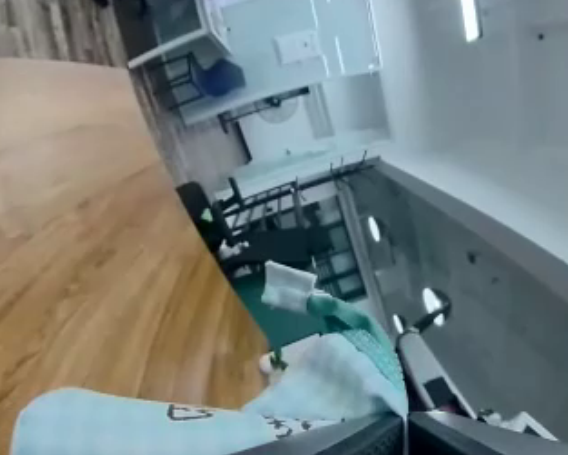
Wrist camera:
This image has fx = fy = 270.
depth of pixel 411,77 approximately 335.9 cm
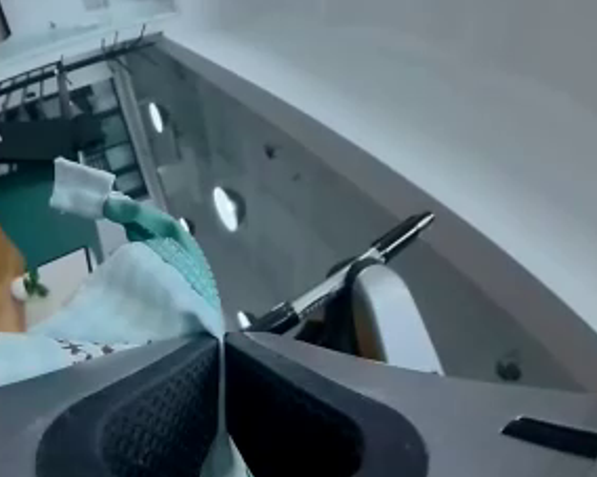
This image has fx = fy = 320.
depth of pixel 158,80 approximately 551.0 cm
